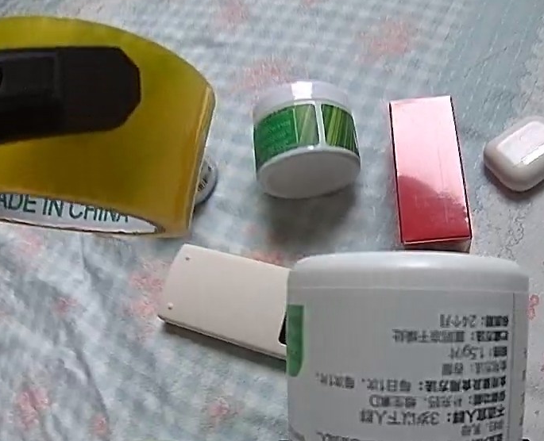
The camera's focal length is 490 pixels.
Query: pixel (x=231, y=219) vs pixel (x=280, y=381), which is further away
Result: Pixel (x=231, y=219).
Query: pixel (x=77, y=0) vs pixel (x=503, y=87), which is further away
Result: Pixel (x=77, y=0).
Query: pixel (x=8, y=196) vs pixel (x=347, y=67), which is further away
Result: Pixel (x=347, y=67).
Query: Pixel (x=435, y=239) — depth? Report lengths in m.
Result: Around 0.269 meters.
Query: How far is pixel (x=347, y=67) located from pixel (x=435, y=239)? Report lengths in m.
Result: Around 0.185 meters.
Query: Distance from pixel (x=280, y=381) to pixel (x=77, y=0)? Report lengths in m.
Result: Around 0.598 meters.
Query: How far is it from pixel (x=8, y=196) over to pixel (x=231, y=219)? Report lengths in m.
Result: Around 0.200 meters.
